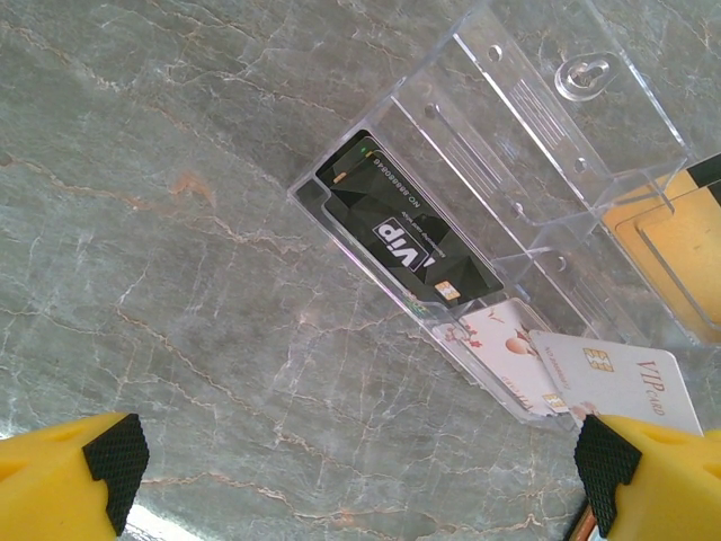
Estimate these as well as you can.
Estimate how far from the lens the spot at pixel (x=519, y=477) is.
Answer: about 26.8 centimeters
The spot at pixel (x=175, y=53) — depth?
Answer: about 19.7 centimeters
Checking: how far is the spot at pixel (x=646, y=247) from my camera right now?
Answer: about 19.5 centimeters
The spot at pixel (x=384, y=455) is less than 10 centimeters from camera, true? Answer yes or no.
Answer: no
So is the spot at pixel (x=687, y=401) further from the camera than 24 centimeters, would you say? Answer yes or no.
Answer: no
